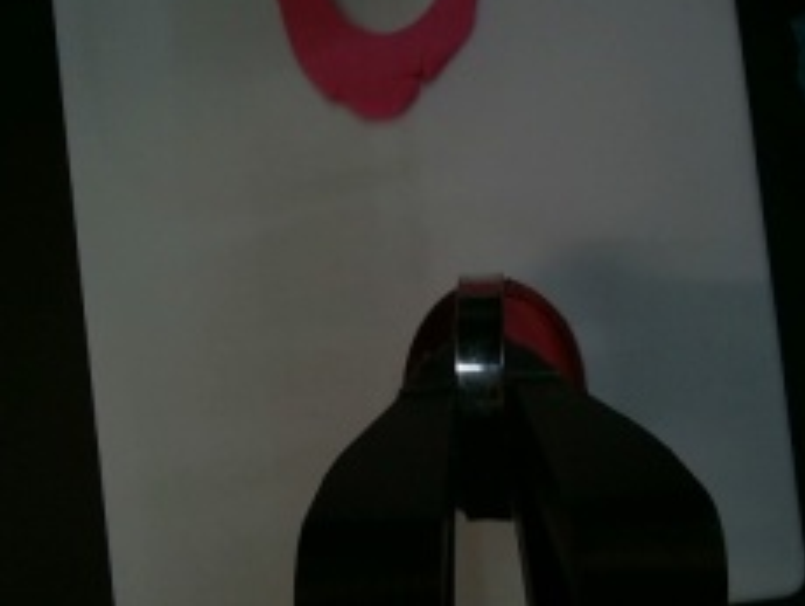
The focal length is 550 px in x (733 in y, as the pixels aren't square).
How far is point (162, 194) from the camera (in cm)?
21.9
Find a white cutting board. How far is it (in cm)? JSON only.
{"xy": [264, 260], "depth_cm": 21.1}
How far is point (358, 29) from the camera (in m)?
0.207
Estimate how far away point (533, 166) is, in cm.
19.7
